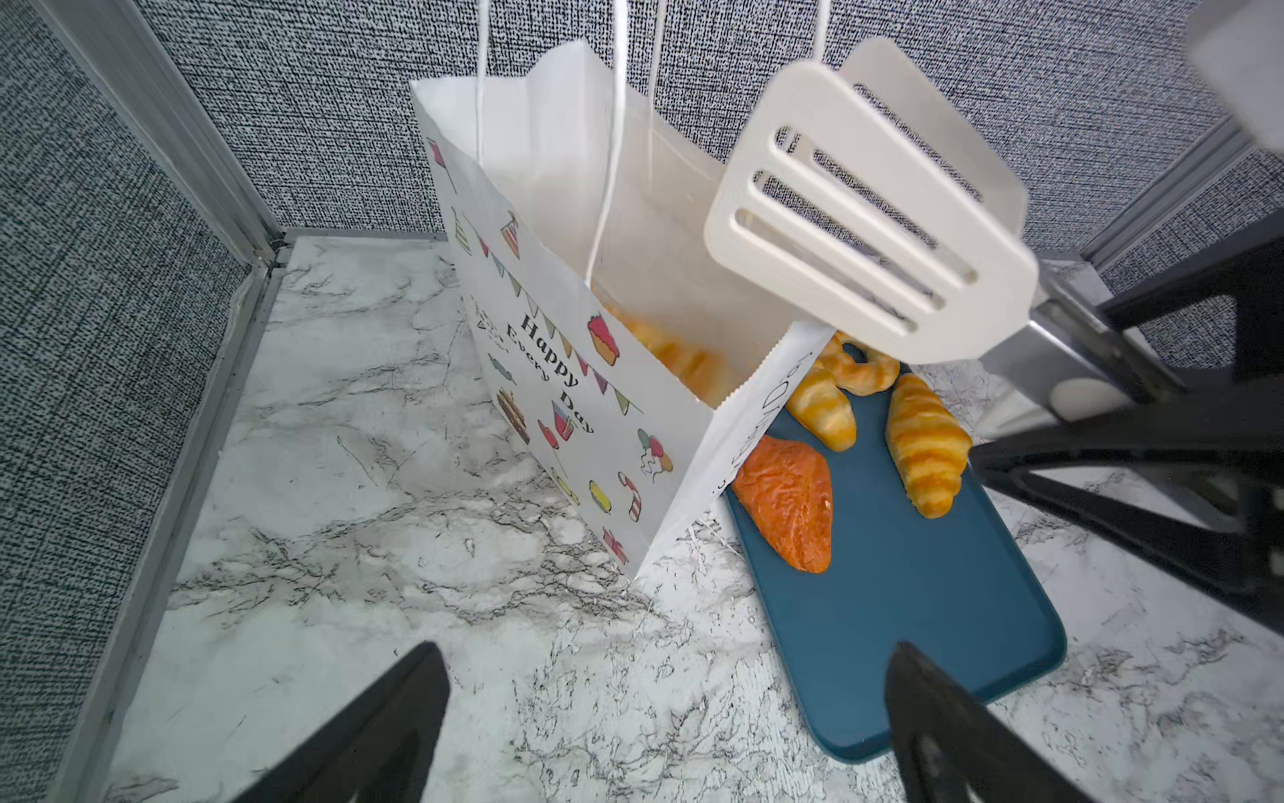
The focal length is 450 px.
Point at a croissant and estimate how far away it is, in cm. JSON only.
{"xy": [929, 444], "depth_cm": 43.8}
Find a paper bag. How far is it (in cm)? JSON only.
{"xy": [630, 444], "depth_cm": 22.2}
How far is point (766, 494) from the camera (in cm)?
39.2
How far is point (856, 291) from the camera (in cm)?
12.4
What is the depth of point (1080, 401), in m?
0.127
